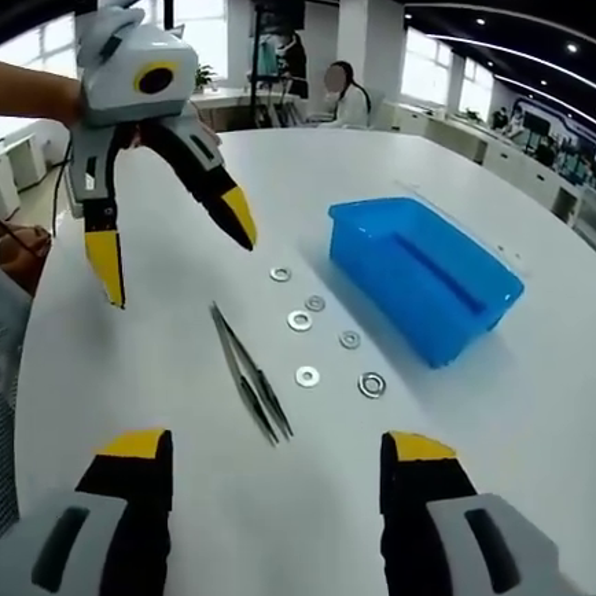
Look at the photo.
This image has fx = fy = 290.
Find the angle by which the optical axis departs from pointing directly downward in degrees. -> around 46°
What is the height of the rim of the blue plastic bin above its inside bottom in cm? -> around 5.0 cm
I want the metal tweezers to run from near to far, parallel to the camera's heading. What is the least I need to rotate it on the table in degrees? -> around 37°
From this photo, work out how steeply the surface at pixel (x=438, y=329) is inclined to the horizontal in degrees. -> around 89°
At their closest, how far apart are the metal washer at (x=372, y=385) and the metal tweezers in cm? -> around 5.1 cm
